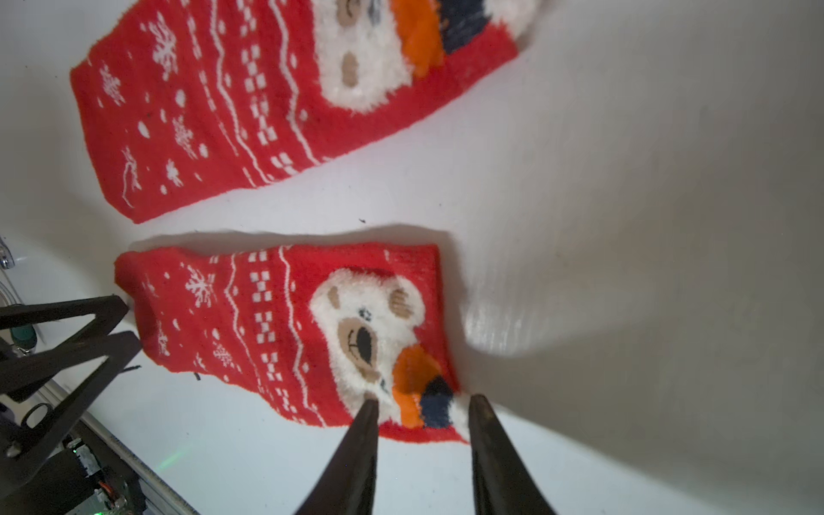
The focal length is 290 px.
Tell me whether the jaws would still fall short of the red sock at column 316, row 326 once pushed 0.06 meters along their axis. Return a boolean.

false

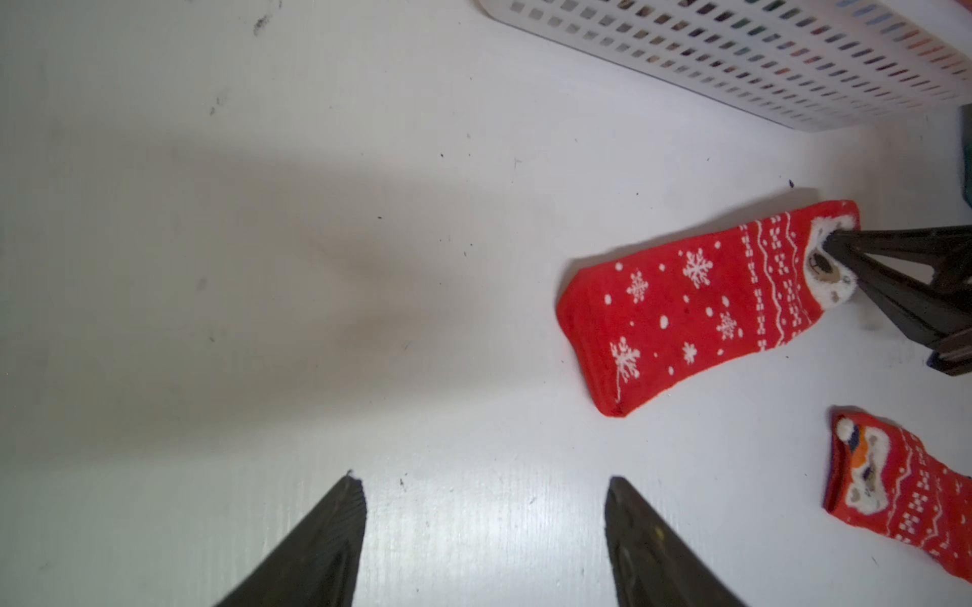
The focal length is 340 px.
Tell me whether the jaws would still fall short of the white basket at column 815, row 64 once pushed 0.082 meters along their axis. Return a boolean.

true

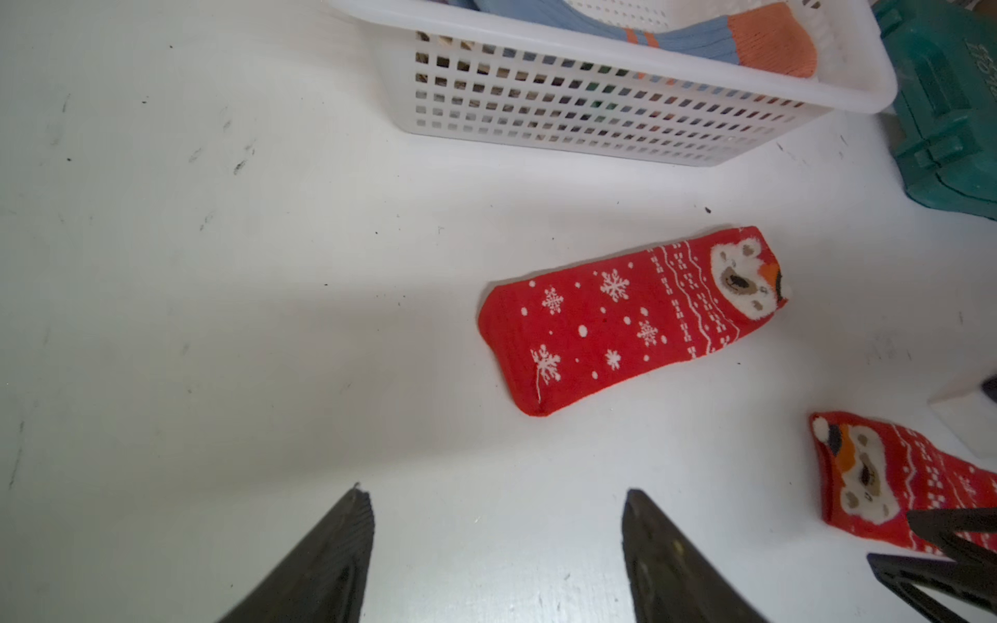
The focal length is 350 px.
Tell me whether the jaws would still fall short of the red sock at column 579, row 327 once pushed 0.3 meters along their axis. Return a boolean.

false

